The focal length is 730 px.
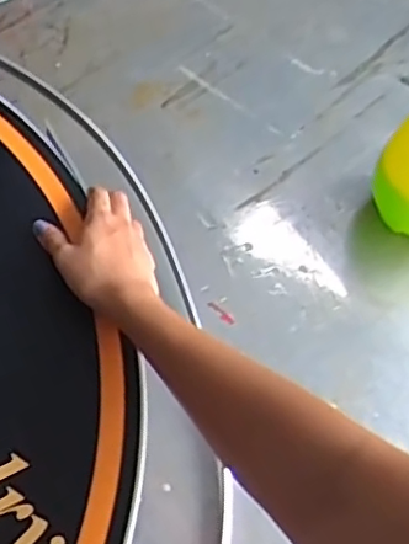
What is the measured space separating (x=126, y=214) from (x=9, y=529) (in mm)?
285

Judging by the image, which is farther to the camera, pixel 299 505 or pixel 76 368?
pixel 76 368

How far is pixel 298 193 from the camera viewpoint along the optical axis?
36.91 inches

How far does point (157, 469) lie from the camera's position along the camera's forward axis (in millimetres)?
690

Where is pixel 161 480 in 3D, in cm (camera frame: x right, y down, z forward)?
(-4.1, 20.0, 68.7)

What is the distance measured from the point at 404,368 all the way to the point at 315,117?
0.39 meters

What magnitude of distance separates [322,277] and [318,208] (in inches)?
4.33

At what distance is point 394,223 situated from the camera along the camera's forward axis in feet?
2.97

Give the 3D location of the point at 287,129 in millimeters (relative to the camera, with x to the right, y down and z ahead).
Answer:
(109, -186, 999)

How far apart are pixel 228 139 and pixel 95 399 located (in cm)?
52.3

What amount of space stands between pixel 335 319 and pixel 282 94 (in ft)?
1.25

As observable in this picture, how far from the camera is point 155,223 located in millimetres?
819

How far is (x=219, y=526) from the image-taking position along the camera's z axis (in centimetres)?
66.1

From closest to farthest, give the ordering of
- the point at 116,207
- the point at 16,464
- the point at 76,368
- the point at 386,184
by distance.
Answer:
the point at 16,464
the point at 76,368
the point at 116,207
the point at 386,184

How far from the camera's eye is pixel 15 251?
24.64 inches

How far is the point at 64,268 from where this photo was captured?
589 millimetres

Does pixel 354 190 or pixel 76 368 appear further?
pixel 354 190

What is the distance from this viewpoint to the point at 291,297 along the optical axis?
0.83 meters

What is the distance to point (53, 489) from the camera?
1.676ft

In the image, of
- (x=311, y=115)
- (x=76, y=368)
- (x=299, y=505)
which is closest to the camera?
(x=299, y=505)

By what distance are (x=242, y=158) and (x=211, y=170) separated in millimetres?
43

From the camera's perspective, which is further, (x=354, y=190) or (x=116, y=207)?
(x=354, y=190)

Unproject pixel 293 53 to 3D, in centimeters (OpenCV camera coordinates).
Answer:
(13.0, -32.0, 112.7)
